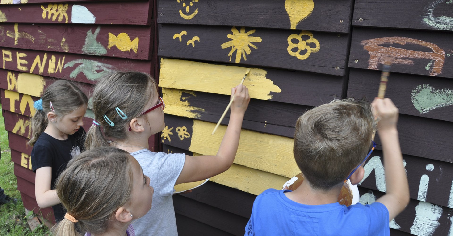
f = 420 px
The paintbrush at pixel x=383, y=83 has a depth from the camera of 102.1 cm.
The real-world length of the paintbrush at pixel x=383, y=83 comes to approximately 20.3 cm.
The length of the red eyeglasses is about 11.7 cm.
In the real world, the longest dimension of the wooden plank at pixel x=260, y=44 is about 53.7 cm.
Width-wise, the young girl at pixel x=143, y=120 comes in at 36.2 cm.
